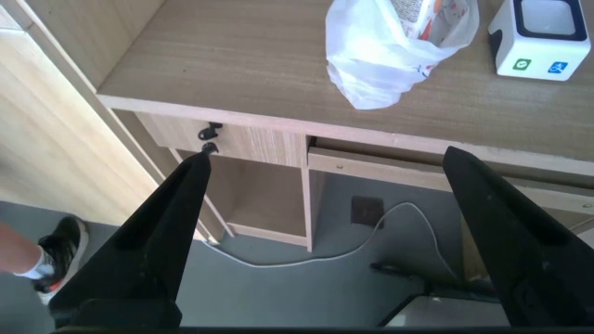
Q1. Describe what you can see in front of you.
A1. A wooden desk with a white plastic bag and a small white device on top, a drawer and open shelf space below, a cable on the grey floor, and part of a person's foot in a dark shoe at the left, with two black gripper fingers in the foreground.

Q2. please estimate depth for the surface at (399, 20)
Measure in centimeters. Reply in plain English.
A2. The camera depth at the surface at (399, 20) is 32.0 cm.

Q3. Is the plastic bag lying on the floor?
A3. No, it's on the desk.

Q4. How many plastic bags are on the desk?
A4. One.

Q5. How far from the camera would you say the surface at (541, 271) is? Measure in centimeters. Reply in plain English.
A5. From the viewpoint of this photo, the surface at (541, 271) is 7.6 cm away.

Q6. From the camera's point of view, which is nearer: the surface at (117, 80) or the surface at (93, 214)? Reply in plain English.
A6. Measured from the camera, the closer of the surface at (117, 80) and the surface at (93, 214) is the surface at (117, 80).

